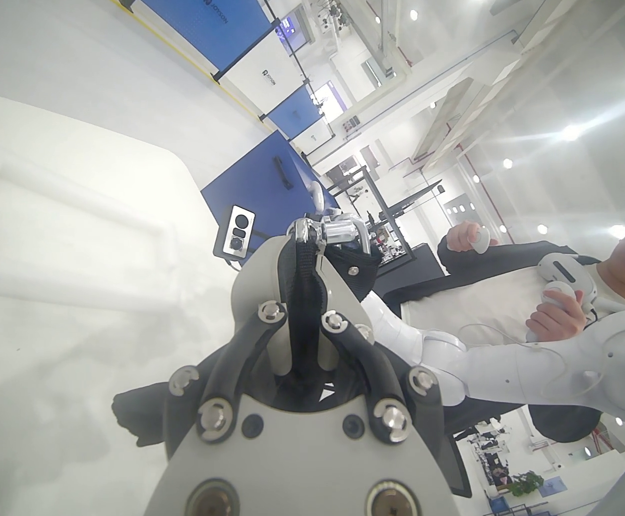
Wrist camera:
[INFO] the surface at (66, 420)-to-surface at (410, 39) depth gap: 467.8 cm
[INFO] lens-to-surface at (140, 493) distance: 22.6 cm
[INFO] camera-to-surface at (183, 364) distance: 35.3 cm
[INFO] the surface at (563, 133)–the surface at (517, 286) distance: 559.1 cm
